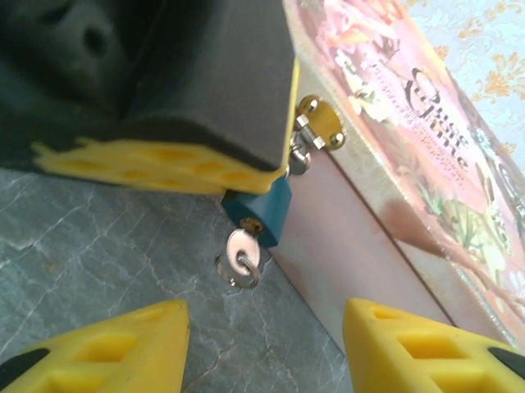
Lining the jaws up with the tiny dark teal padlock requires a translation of 2 mm left and 26 mm up.
